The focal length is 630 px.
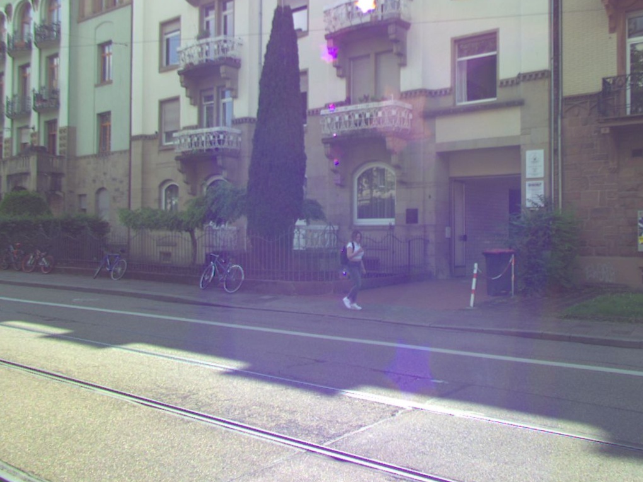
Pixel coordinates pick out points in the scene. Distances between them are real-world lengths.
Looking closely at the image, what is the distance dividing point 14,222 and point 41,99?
10160 millimetres

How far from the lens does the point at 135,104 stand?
29131mm

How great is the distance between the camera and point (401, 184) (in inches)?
784

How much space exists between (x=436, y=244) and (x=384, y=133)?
369 cm

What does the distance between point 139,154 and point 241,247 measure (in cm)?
801

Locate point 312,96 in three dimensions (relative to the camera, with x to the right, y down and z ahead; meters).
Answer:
(-0.34, -5.13, 22.76)

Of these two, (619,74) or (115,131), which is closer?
(619,74)

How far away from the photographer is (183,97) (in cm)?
2736

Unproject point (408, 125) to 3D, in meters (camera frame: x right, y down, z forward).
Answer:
(2.75, -3.54, 19.63)

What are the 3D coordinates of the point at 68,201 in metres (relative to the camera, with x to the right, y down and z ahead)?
(-12.95, -1.97, 32.44)

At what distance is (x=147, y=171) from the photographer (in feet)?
94.8

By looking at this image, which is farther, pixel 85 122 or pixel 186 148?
pixel 85 122

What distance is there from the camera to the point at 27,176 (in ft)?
104

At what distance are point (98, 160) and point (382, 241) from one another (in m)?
19.3

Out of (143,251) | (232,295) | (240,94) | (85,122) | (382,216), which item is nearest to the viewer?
(232,295)

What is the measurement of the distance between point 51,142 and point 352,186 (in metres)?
20.7

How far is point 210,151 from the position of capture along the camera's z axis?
1058 inches

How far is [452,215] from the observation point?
65.8 ft

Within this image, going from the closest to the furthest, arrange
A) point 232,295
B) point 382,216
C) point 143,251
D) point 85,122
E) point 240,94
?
point 232,295, point 382,216, point 240,94, point 143,251, point 85,122

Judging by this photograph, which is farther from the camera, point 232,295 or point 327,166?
point 327,166

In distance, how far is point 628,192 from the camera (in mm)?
15998

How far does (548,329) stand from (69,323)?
8.15 m

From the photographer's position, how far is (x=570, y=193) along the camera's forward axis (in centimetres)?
1692
